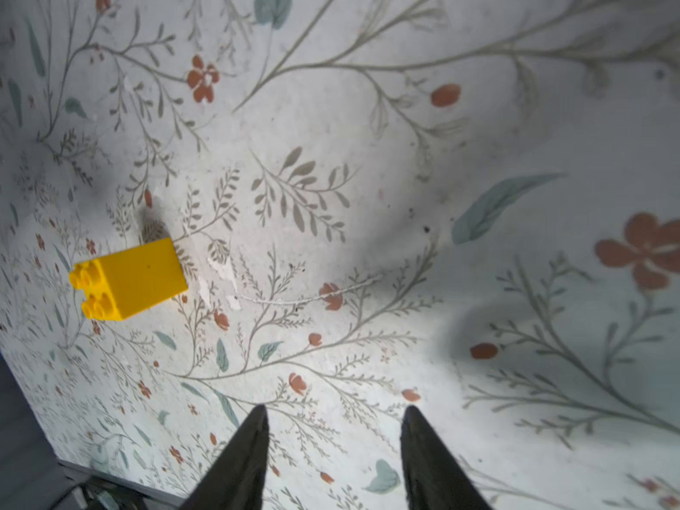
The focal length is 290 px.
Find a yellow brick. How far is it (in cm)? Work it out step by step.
Location: (126, 280)
Edges: (119, 252), (137, 312)
Size in pixels = √((137 - 119)² + (312 - 252)²) = 63 px
True size ≈ 3.1 cm
Depth = focal length · true size / size in pixels = 290 · 3.1 / 63 = 14.3 cm
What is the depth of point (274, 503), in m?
0.204
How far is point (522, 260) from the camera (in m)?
0.087
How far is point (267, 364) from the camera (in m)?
0.163
